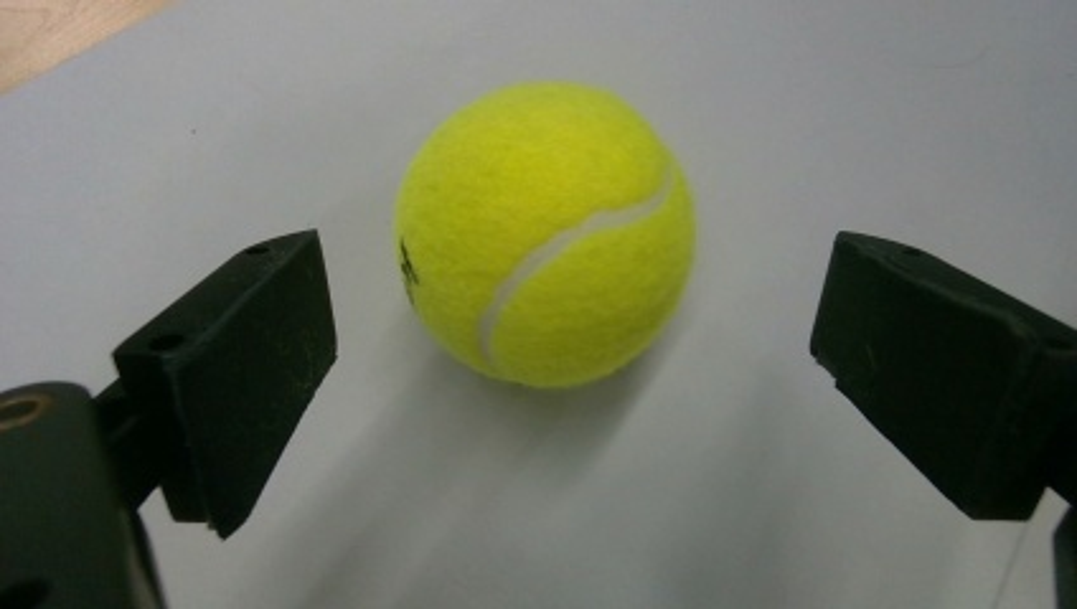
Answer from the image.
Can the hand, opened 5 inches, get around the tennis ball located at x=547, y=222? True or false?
true

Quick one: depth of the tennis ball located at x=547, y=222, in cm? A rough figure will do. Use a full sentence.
From where the picture was taken, the tennis ball located at x=547, y=222 is about 9 centimetres away.

